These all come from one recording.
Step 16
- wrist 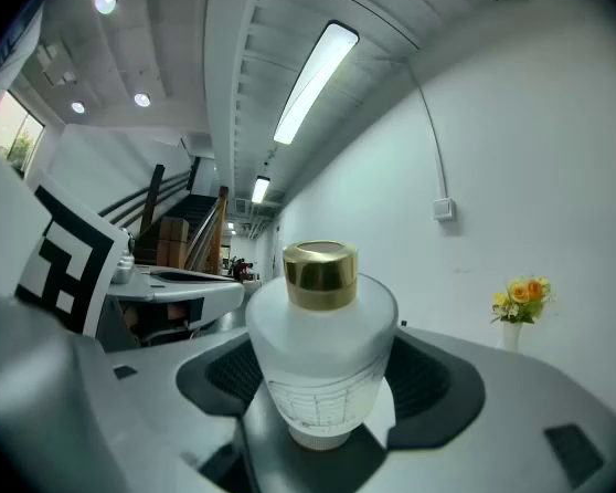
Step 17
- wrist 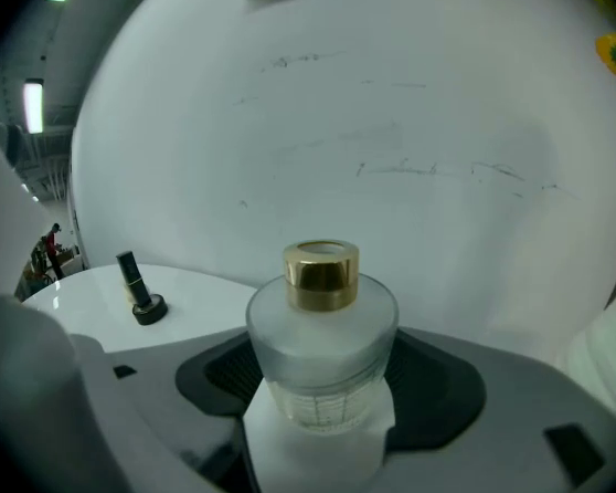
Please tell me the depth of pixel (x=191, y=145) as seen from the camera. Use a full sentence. The camera is separated from pixel (x=191, y=145) by 22.3 centimetres.
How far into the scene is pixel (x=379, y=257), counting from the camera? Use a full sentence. Pixel (x=379, y=257) lies at roughly 18.9 centimetres from the camera.
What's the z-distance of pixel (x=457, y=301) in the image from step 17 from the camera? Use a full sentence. In camera coordinates, pixel (x=457, y=301) in the image from step 17 has a depth of 17.1 centimetres.
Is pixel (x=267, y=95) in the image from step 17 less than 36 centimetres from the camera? Yes.
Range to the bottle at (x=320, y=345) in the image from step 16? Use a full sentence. From the look of it, the bottle at (x=320, y=345) in the image from step 16 is 5.4 centimetres from the camera.
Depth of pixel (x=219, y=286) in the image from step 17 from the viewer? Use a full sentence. Seen from the camera, pixel (x=219, y=286) in the image from step 17 lies at a depth of 25.5 centimetres.
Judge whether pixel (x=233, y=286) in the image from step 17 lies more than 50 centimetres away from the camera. No.
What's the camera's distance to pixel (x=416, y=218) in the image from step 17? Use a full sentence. From where the picture was taken, pixel (x=416, y=218) in the image from step 17 is about 16.1 centimetres away.
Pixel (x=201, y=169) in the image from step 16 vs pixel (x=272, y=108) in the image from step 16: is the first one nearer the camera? No.
